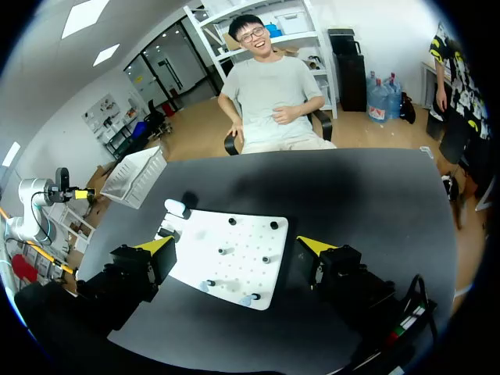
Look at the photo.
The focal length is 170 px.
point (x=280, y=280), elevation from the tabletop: 0.0 centimetres.
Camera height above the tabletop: 26.0 centimetres.
